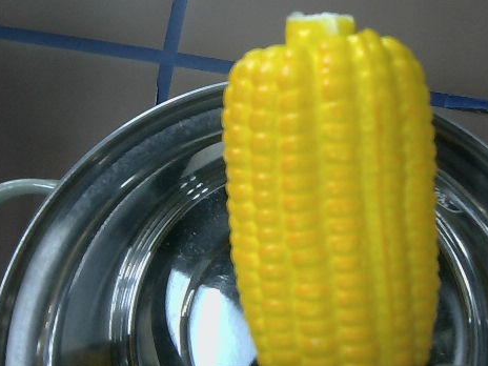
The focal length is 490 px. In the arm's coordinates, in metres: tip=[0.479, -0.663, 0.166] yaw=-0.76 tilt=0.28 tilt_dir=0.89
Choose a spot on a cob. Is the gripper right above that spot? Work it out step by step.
Cob: pixel (329, 155)
Where the gripper would land: (334, 345)
Offset right in the picture ≈ -0.001 m
Offset up in the picture ≈ 0.053 m
Picture right, in the arm's axes = (cos(yaw), sin(yaw)) = (cos(-0.76), sin(-0.76)) = (0.725, -0.689)
Picture up, in the arm's axes = (-sin(yaw), cos(yaw)) = (0.689, 0.725)
Move = offset right × picture right + offset up × picture up = -0.001 × (0.725, -0.689) + 0.053 × (0.689, 0.725) = (0.036, 0.039) m
Target = tip + move = (0.479, -0.663) + (0.036, 0.039) = (0.515, -0.624) m
Length of the move = √(0.036² + 0.039²) = 0.053 m
Lined up (within 0.02 m)? 0.053 ≥ 0.02, so no
